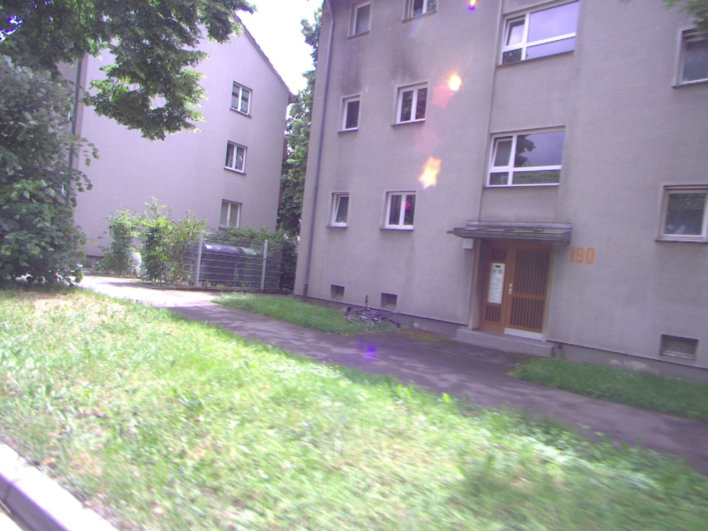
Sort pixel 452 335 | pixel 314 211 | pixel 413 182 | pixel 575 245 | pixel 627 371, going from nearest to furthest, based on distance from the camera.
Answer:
pixel 627 371 → pixel 575 245 → pixel 452 335 → pixel 413 182 → pixel 314 211

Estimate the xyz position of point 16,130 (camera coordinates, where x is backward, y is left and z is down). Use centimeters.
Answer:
(-848, 616, -238)

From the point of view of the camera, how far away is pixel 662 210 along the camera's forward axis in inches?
308

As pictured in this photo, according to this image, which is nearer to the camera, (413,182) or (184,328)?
(184,328)

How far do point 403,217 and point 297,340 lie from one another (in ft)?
16.5

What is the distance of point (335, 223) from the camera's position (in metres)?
13.4

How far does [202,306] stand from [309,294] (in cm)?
375

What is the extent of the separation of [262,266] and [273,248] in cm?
78

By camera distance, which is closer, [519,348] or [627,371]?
[627,371]

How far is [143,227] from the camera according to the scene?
16157 millimetres

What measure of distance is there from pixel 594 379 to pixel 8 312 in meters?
8.90

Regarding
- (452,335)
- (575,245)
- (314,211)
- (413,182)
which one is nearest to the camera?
(575,245)

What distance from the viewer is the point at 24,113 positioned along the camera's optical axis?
8616 millimetres

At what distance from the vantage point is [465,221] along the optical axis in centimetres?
1036

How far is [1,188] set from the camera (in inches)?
347

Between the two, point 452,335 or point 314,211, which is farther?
point 314,211

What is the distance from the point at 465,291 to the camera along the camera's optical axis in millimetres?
10248

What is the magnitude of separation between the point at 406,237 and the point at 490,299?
8.74 ft

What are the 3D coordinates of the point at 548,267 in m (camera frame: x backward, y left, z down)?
(-9.55, -4.36, 0.05)

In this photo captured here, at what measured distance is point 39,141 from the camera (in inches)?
345

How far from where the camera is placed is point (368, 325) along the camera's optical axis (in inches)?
401

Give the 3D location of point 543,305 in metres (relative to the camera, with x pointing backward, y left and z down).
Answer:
(-9.57, -4.27, 0.86)

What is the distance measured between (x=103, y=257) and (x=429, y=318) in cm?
1357
